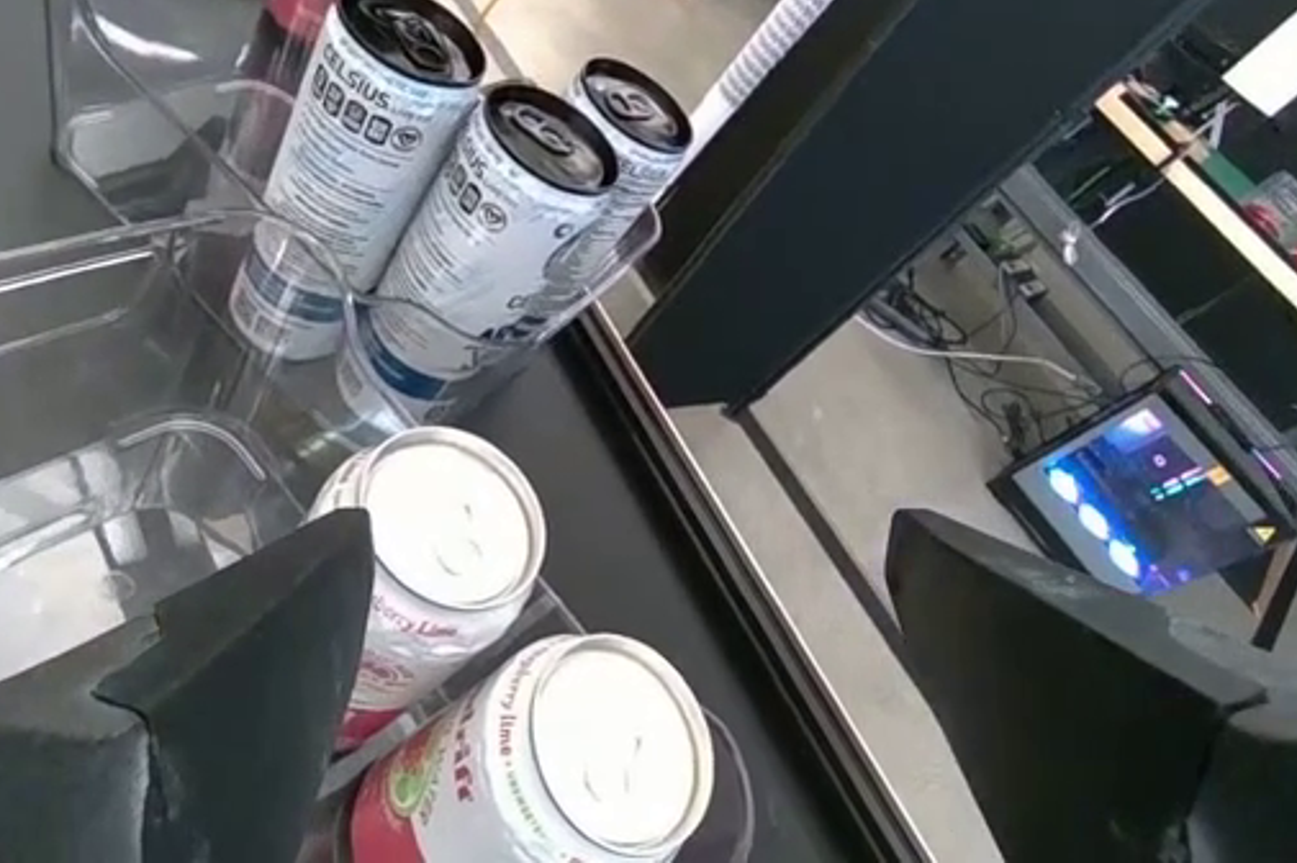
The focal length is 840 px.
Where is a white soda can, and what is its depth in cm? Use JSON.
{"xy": [440, 489], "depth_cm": 22.5}
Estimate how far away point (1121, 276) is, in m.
2.371
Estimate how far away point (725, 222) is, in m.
1.309
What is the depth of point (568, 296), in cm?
32.6
